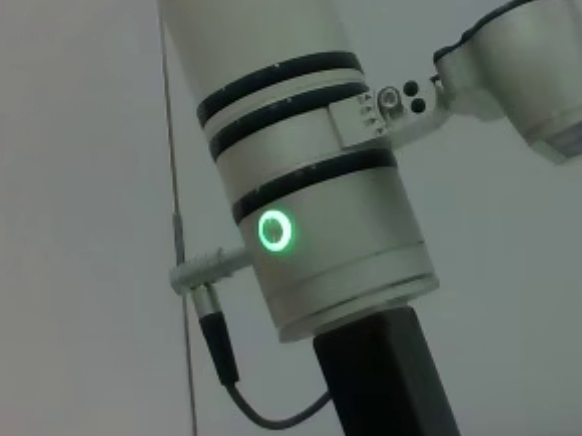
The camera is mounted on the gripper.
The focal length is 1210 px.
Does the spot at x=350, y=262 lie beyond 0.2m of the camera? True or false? true
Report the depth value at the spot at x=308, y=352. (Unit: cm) 83.7cm, roughly.
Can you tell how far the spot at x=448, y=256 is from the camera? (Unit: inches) I'd say 33.3in.
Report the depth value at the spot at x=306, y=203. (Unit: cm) 36.7cm, roughly.
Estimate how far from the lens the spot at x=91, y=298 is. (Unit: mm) Depth: 801mm.
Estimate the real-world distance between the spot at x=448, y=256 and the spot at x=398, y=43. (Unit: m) Around 0.152m.
